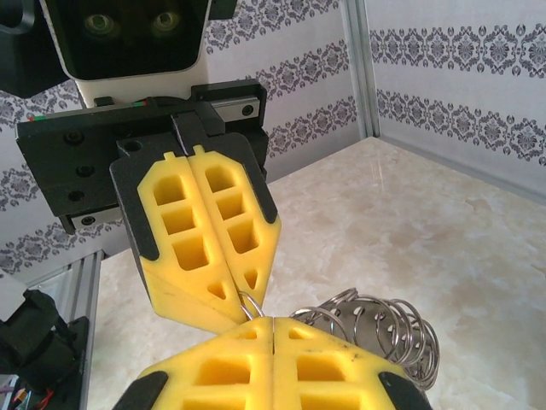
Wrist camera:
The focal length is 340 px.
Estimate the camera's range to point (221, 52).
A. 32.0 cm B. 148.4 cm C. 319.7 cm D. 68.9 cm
D
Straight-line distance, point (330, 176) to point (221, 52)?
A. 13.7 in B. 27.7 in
A
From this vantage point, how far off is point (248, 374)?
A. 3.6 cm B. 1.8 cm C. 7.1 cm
C
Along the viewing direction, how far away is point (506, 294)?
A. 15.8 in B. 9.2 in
A
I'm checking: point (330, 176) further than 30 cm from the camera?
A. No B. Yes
B
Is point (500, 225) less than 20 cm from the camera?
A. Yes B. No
B
